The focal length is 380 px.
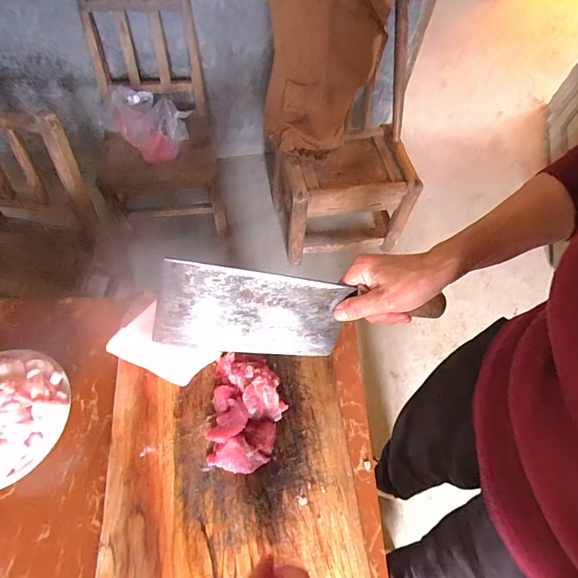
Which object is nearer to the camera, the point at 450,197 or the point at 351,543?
the point at 351,543

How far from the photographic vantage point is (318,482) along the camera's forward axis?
430 mm

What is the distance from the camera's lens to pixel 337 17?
1.01 metres

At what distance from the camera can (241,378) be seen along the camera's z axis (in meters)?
0.45

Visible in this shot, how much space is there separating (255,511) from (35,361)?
30.5 centimetres

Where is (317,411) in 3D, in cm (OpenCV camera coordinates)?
(3.6, 15.1, 46.9)

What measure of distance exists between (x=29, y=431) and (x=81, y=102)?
1.17m

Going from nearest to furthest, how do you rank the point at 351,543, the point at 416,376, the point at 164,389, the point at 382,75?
1. the point at 351,543
2. the point at 164,389
3. the point at 416,376
4. the point at 382,75

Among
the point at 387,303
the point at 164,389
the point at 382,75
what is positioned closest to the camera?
the point at 387,303

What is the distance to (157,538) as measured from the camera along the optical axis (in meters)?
0.40

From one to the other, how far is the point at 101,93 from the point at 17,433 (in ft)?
3.78

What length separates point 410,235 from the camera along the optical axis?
142.3 centimetres

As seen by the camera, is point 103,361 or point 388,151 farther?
point 388,151

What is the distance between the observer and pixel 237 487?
425mm

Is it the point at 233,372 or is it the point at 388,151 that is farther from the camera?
the point at 388,151

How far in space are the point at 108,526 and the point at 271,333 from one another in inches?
10.58

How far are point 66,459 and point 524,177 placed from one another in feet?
5.92

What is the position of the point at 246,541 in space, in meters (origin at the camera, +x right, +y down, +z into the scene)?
(-0.044, 0.265, 0.400)

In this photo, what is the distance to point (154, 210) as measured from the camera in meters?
1.21

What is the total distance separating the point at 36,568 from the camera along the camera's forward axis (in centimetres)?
40.0

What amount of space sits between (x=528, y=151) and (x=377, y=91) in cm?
75.5

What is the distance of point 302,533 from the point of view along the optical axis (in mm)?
405

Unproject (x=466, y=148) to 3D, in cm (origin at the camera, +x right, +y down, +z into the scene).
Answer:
(77.4, -61.1, 166.3)
